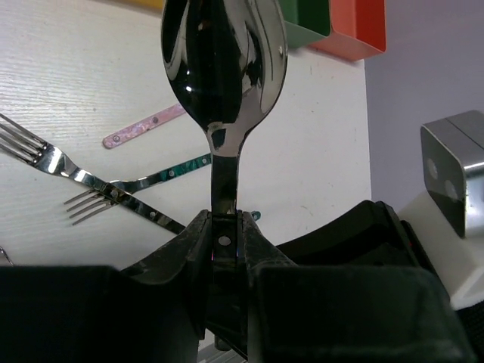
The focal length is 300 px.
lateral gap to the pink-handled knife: left by 67 mm
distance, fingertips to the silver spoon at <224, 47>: 79 mm
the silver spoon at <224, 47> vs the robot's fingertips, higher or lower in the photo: higher
